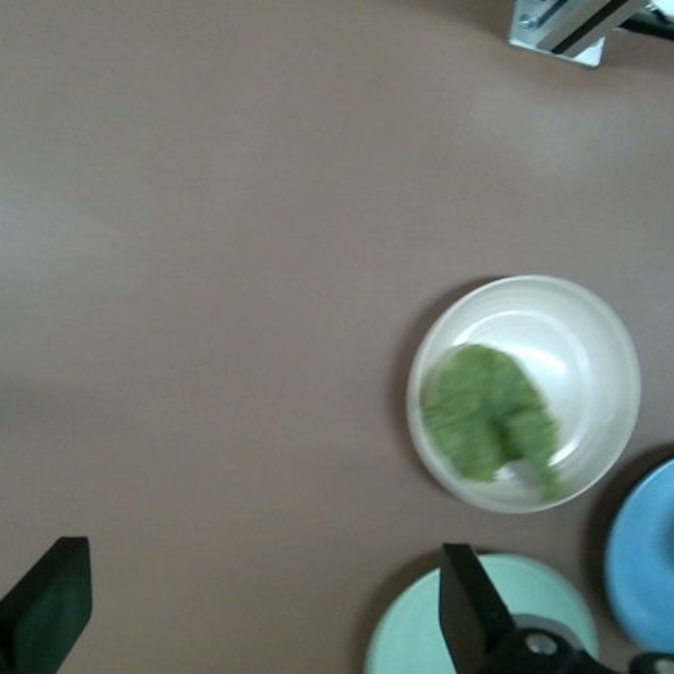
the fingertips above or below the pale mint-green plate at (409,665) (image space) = above
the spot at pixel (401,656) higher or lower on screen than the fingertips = lower
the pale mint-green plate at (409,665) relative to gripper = right: 10.2cm, down: 24.4cm, forward: 32.8cm
